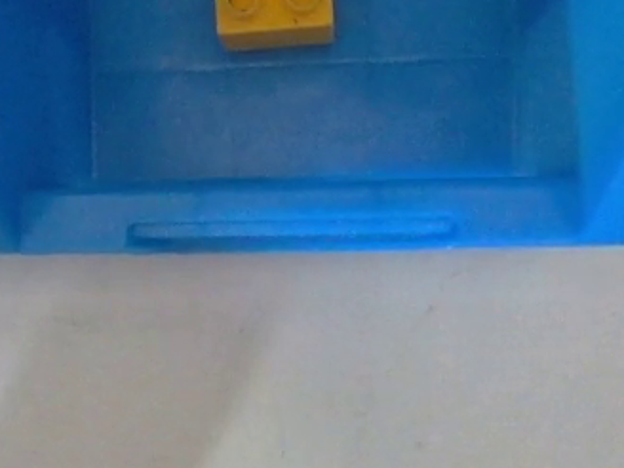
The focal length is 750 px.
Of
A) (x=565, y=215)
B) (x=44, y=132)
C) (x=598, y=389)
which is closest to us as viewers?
(x=565, y=215)

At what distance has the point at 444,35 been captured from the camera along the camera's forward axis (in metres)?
0.223

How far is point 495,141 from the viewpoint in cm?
22.1

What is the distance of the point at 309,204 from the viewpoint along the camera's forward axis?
0.171 meters

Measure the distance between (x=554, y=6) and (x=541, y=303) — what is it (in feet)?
0.273

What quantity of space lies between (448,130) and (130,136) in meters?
0.093

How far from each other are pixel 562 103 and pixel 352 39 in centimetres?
6.8

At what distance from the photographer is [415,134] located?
223mm

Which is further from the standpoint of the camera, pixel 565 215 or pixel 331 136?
pixel 331 136

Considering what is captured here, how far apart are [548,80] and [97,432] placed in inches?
6.43

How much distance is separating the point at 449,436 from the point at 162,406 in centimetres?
8.8

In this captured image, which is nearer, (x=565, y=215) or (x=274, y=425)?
(x=565, y=215)

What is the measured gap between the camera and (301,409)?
0.224 m

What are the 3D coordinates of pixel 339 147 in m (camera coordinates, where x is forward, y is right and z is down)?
(0.223, 0.008, -0.025)

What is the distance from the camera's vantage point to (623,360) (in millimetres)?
222

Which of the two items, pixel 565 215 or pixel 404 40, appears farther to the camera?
pixel 404 40

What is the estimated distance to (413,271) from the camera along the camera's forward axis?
8.84 inches

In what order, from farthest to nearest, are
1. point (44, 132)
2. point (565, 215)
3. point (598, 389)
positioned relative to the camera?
point (598, 389) → point (44, 132) → point (565, 215)

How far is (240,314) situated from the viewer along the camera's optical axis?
0.740 ft

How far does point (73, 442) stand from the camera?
0.226 meters

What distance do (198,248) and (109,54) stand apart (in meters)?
0.083

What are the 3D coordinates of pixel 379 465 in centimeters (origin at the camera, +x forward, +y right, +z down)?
(22.3, 2.0, 7.0)

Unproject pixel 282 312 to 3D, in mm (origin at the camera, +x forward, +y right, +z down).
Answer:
(225, -9, 24)
